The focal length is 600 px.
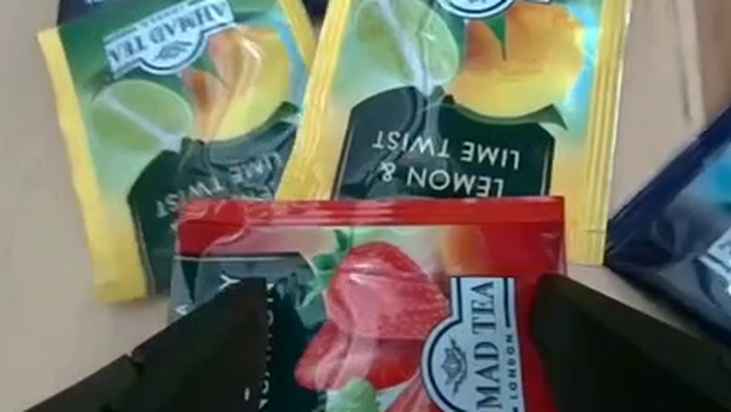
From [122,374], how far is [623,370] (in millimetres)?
62

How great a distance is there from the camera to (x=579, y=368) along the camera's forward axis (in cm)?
9.0

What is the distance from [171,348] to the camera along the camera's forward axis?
0.074 metres

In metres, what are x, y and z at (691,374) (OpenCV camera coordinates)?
(0.037, 0.019, 0.068)

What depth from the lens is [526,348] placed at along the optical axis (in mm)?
110

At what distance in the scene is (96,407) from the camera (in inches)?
2.37

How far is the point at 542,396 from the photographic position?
0.351ft

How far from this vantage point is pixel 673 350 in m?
0.075

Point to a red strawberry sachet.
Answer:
[406, 348]

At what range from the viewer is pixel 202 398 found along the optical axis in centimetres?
7.1

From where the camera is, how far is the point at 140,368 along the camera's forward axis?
0.069m

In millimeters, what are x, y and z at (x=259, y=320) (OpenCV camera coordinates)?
(-17, 18, 94)

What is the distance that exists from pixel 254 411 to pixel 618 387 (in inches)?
2.13
